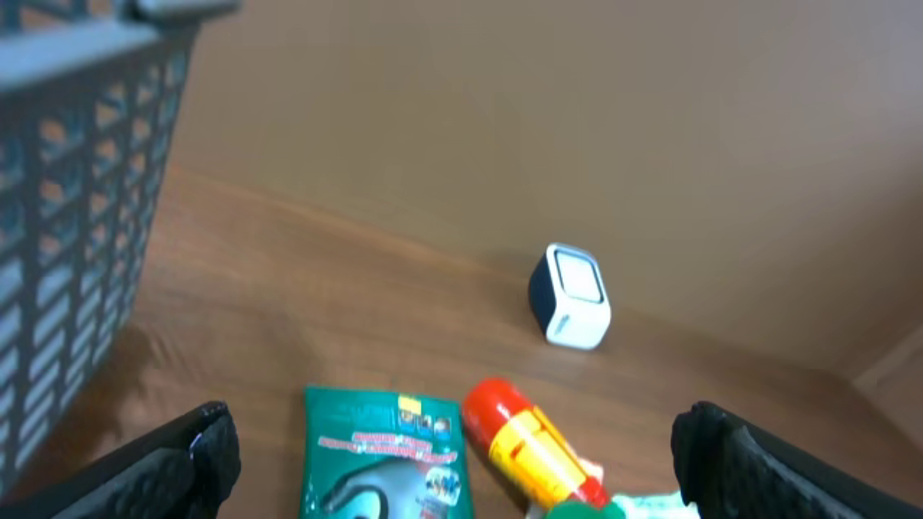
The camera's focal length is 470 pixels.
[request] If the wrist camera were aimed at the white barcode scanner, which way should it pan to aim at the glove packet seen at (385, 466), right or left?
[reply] left
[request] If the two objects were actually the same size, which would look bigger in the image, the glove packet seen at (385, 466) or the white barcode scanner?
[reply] the glove packet
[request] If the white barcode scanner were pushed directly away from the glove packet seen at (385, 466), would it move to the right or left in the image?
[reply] right
